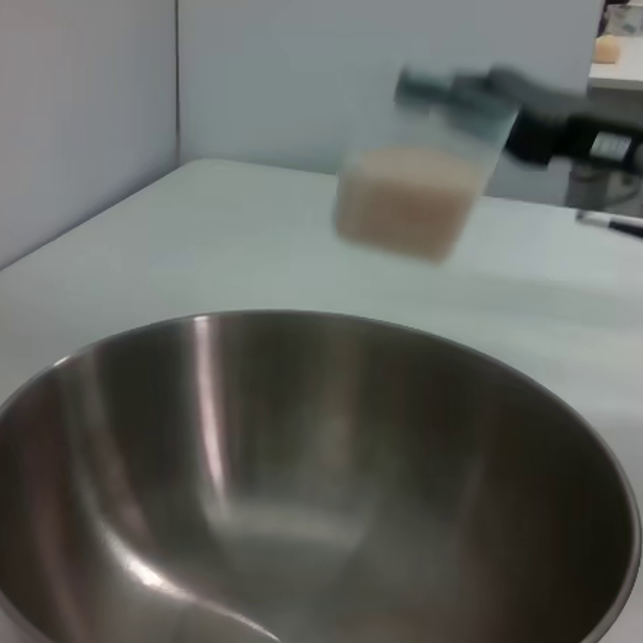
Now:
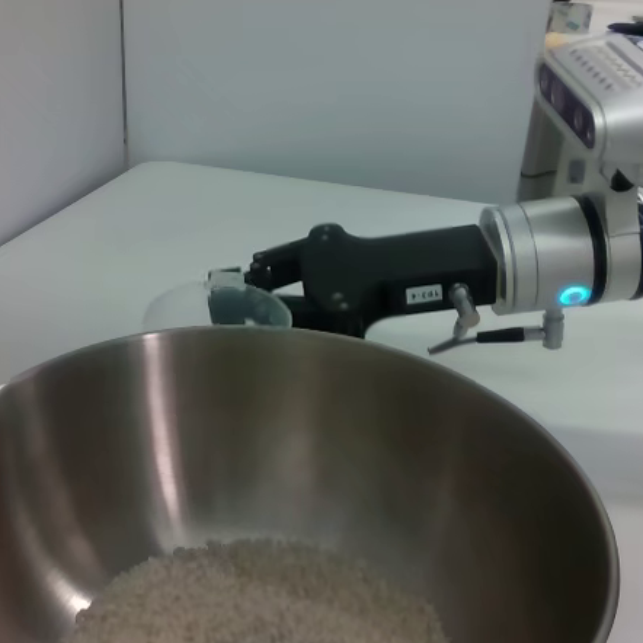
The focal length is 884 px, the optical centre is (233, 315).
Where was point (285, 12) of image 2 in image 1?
[337, 14]
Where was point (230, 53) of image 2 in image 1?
[282, 53]
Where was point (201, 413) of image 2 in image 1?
[247, 394]
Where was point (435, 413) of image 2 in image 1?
[470, 399]
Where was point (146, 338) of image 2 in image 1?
[196, 320]
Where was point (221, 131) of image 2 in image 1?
[272, 130]
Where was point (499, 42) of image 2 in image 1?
[549, 45]
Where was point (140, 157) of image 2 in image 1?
[191, 154]
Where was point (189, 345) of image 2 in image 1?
[235, 327]
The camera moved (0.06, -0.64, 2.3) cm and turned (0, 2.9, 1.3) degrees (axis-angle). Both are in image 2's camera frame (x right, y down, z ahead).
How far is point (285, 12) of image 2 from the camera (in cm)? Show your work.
Same point in image 1: (337, 14)
Lens distortion: small
With the camera's turn undone = (337, 14) rotated by (0, -2.9, -1.3) degrees = (285, 14)
Disparity in y = 14 - 12 = 2 px, too small to triangulate
Depth by eye ≈ 81.4 cm
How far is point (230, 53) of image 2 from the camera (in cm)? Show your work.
Same point in image 1: (282, 53)
Lens distortion: small
With the camera's turn undone = (282, 53) rotated by (0, -2.9, -1.3) degrees = (231, 53)
Disparity in x = 231 - 230 = 1 px, too small to triangulate
Depth by eye ≈ 83.7 cm
